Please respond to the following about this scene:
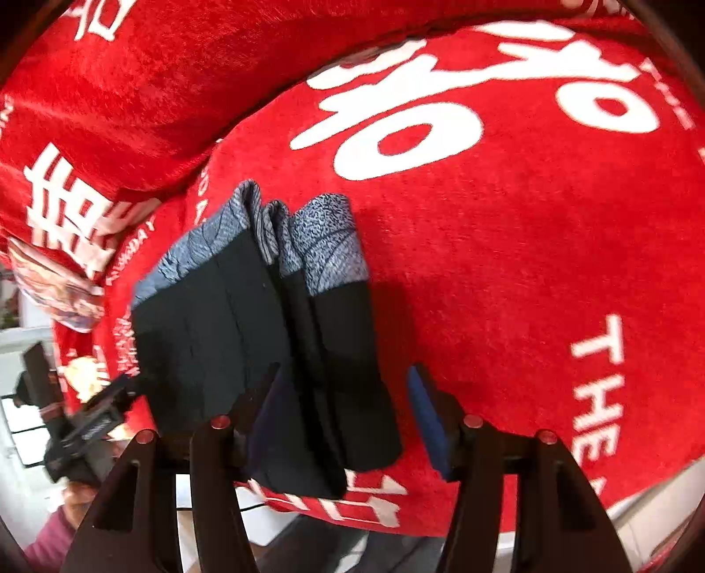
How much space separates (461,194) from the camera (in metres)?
0.160

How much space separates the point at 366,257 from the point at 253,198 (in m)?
0.088

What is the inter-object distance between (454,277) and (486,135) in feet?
0.362

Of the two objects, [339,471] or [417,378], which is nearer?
[417,378]

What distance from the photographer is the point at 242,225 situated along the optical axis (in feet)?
0.465

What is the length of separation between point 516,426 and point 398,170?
19.8cm

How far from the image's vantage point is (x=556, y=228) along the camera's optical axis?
0.130m

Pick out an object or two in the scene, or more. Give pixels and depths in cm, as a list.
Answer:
- pants [247, 335]: 14.9 cm

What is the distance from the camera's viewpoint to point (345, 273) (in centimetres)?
13.5

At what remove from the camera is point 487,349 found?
0.497 feet

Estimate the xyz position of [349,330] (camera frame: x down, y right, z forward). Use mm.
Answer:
(16, 1, 136)

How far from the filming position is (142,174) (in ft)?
0.907

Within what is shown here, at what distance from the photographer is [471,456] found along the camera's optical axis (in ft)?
0.197

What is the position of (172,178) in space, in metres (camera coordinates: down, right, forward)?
(-0.178, -0.254, 0.307)

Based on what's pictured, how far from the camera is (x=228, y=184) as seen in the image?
0.279 m

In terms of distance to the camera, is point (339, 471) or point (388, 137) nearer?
point (339, 471)

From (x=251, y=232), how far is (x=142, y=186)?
1.029 ft
